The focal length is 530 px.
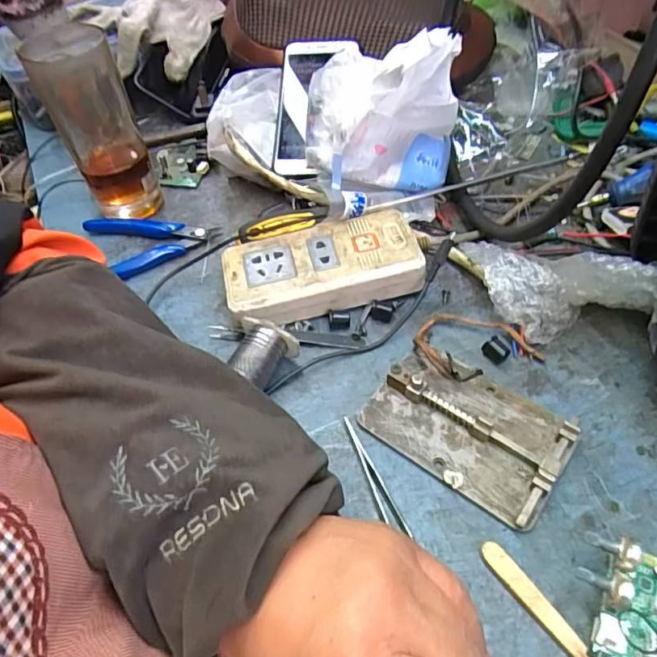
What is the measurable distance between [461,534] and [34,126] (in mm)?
626

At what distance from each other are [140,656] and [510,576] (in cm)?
18.2

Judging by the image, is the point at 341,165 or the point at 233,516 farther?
the point at 341,165

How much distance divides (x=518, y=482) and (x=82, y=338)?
257mm

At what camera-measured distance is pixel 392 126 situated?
420mm

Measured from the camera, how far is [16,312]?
279 mm

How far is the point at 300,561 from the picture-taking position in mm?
230

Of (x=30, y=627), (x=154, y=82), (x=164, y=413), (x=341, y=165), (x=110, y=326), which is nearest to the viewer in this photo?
(x=30, y=627)

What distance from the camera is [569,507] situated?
30.4cm

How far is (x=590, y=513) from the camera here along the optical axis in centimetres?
30.1

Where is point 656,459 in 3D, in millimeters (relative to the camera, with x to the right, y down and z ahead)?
(198, 79, 318)

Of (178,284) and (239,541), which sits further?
(178,284)

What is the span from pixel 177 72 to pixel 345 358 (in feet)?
1.308

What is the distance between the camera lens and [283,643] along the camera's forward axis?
209 millimetres

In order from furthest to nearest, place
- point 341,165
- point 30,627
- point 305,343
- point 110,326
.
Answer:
point 341,165 → point 305,343 → point 110,326 → point 30,627

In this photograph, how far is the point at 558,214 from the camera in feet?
1.103

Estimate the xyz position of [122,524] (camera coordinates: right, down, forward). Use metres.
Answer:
(-0.087, 0.082, 0.227)

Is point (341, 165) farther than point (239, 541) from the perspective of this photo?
Yes

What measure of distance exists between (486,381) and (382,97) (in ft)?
0.739

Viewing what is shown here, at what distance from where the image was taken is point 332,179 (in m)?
0.442

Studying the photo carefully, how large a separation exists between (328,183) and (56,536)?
12.63 inches

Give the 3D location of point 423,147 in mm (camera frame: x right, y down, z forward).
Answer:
(82, -156, 446)

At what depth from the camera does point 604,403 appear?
13.53 inches
